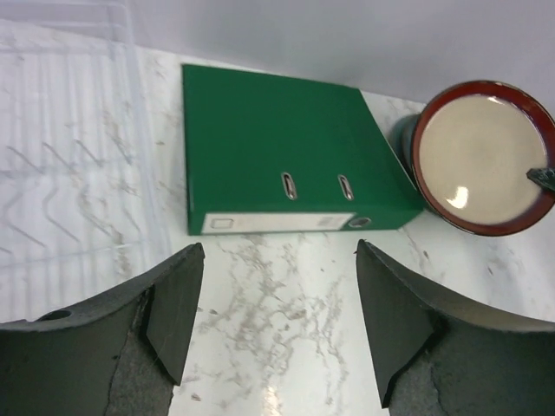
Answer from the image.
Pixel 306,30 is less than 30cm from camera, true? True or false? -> False.
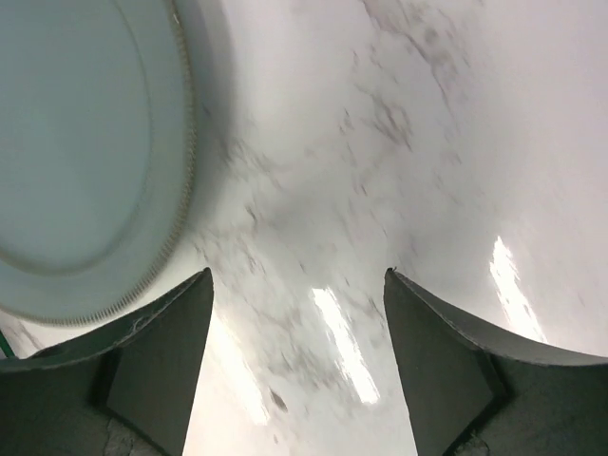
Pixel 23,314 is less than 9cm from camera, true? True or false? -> False.
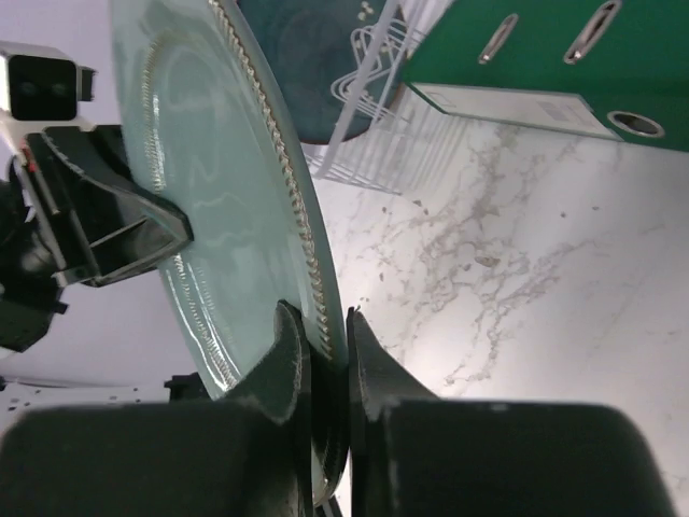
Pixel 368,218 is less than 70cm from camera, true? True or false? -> True.
